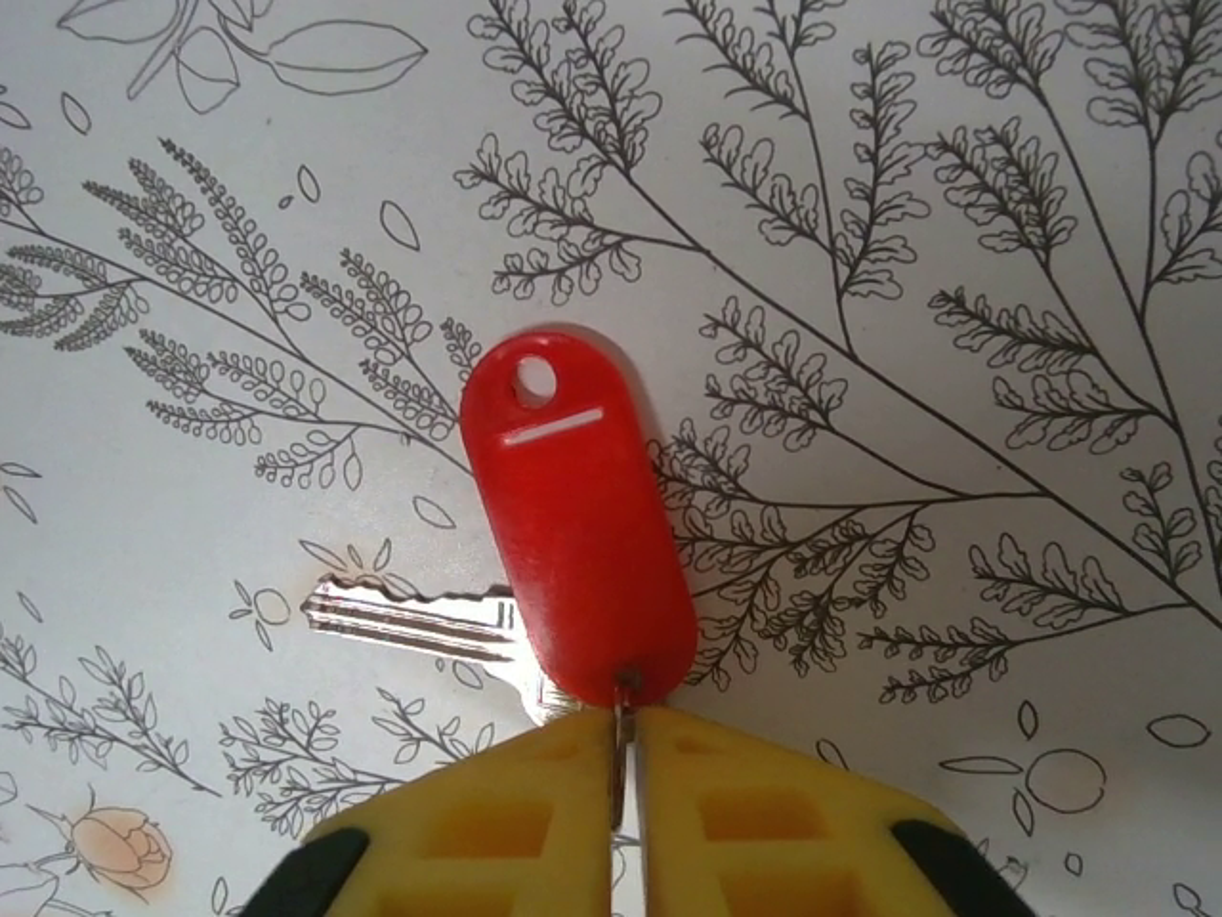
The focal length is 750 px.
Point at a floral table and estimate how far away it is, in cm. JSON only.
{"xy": [955, 287], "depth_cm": 8.2}
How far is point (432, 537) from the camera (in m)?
0.101
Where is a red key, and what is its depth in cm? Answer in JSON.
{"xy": [573, 501], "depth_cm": 9.2}
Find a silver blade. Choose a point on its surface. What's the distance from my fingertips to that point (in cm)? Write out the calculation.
Where the fingertips would meet: pixel (626, 742), depth ≈ 9.3 cm
Silver blade: pixel (403, 618), depth ≈ 10.4 cm
Forward = object depth − fingertip depth = 10.4 − 9.3 = 1.1 cm
Right of the fingertips ≈ -3.1 cm
Down from the fingertips ≈ -1.3 cm
Total distance = √(forward² + right² + down²) = √(1.1² + (-3.1)² + (-1.3)²) = 3.5 cm
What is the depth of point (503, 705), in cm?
10.4
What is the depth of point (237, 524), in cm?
10.6
